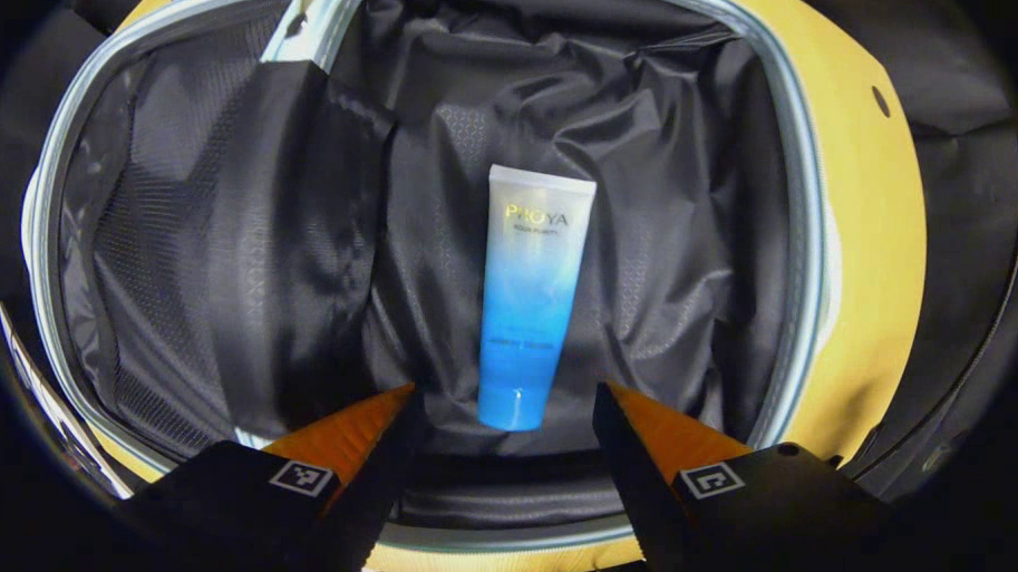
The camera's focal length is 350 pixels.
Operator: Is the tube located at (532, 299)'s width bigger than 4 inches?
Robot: No.
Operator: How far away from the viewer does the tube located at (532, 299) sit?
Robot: Around 14.4 centimetres.
